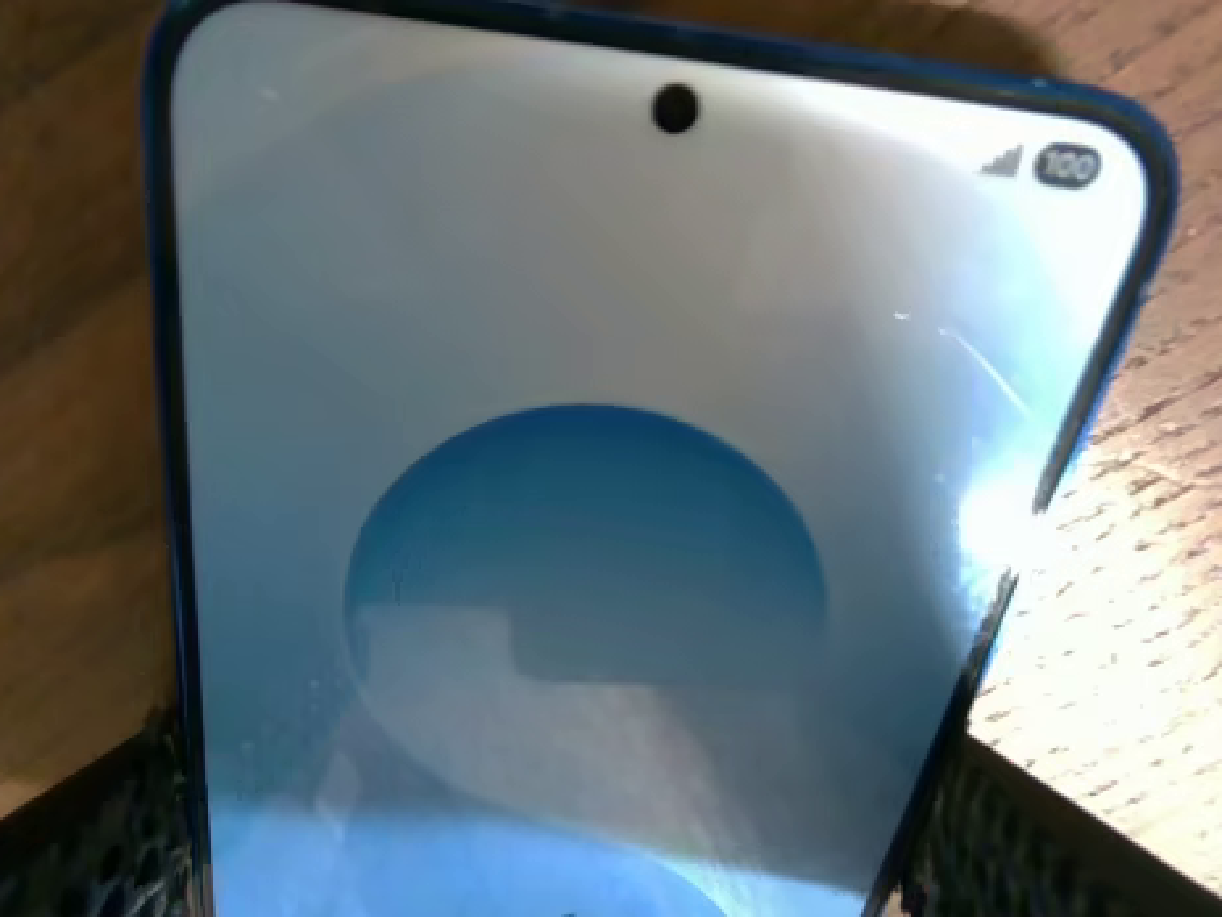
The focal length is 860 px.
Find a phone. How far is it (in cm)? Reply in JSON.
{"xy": [651, 299], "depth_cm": 6.8}
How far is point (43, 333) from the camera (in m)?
0.08
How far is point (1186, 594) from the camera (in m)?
0.09
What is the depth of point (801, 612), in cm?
7.9
